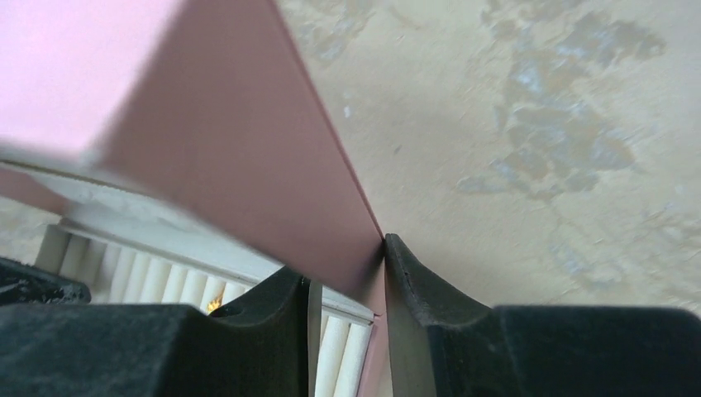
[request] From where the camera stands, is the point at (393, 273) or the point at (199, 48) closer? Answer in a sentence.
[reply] In the comparison between the point at (393, 273) and the point at (199, 48), the closer to the camera is the point at (199, 48).
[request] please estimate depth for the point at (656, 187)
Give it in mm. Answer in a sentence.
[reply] Measured from the camera, the point at (656, 187) is 232 millimetres away.
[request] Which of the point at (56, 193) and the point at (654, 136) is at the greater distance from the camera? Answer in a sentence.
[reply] Between the point at (56, 193) and the point at (654, 136), the greater distance from the camera belongs to the point at (654, 136).
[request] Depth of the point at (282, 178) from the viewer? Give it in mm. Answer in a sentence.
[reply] The z-distance from the camera to the point at (282, 178) is 66 millimetres.
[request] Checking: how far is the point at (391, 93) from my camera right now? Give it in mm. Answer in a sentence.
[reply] The picture puts the point at (391, 93) at a depth of 284 millimetres.
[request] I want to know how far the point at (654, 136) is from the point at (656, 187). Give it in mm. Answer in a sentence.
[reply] The direct distance between the point at (654, 136) and the point at (656, 187) works out to 35 millimetres.
